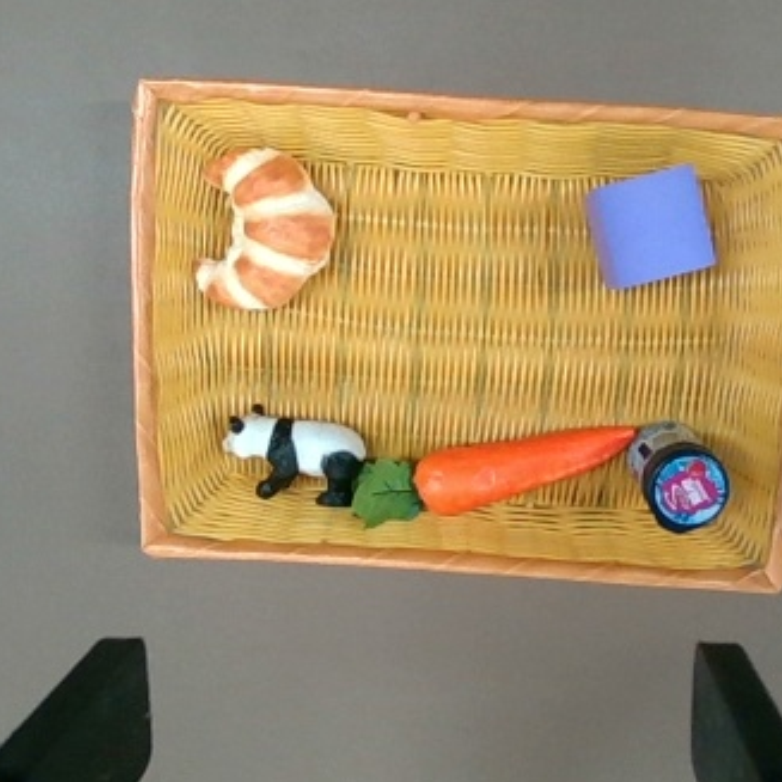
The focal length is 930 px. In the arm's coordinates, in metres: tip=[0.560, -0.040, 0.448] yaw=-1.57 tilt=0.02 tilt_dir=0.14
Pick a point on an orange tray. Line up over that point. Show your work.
Orange tray: at (472, 553)
Where the gripper would land: (466, 395)
Gap right in the image ≈ 0.002 m
Gap up in the image ≈ -0.090 m
Image right, in the arm's axes = (cos(yaw), sin(yaw)) = (cos(-1.57), sin(-1.57)) = (0.001, -1.000)
Image up, in the arm's axes = (-sin(yaw), cos(yaw)) = (1.000, 0.001)
Move = gap right × image right + gap up × image up = 0.002 × (0.001, -1.000) + (-0.090) × (1.000, 0.001) = (-0.090, -0.002) m
Target = tip + move = (0.560, -0.040) + (-0.090, -0.002) = (0.470, -0.042) m
Length of the move = √((-0.090)² + (-0.002)²) = 0.090 m
Lined up already (within 0.02 m)? 0.090 ≥ 0.02, so no
